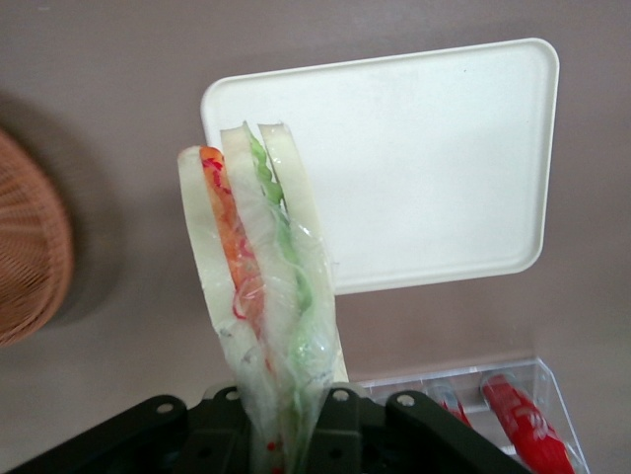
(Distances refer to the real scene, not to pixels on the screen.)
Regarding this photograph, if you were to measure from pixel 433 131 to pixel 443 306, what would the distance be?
226 millimetres

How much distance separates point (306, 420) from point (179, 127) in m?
0.388

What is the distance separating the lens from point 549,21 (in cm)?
38.9

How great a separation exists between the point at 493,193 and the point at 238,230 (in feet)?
1.314

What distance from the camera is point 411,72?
40.2 centimetres

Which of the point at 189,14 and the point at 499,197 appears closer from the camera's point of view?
the point at 189,14

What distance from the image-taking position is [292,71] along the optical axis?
399 mm

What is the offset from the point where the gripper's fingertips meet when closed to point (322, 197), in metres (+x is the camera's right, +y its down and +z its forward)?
(0.018, -0.105, 0.283)

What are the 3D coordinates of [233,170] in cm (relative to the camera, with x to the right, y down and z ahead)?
(-3.2, -2.7, 14.2)

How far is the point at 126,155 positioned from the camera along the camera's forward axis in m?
0.427

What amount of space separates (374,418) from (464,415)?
0.507 metres

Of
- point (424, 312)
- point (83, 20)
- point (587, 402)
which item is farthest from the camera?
point (587, 402)

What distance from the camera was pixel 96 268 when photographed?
473mm

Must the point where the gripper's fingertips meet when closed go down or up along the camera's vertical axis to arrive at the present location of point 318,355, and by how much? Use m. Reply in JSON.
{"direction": "up", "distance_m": 0.018}

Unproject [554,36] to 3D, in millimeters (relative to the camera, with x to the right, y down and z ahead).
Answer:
(245, -213, 394)

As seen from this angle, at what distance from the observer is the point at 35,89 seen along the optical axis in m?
0.401

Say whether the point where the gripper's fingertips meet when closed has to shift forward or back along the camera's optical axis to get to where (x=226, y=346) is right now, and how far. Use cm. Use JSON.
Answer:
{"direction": "back", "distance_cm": 4.9}

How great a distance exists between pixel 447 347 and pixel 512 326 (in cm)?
9.2

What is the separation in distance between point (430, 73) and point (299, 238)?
1.134ft

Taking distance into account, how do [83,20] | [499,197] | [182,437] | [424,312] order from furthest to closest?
[424,312] > [499,197] > [83,20] > [182,437]

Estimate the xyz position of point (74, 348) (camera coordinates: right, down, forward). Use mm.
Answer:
(-330, 143, 514)

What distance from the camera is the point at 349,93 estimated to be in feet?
1.338

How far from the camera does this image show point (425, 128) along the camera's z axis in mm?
422

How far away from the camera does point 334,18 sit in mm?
384

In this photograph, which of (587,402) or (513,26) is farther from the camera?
(587,402)

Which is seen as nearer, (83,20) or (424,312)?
(83,20)

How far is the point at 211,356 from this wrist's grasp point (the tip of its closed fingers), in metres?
0.400
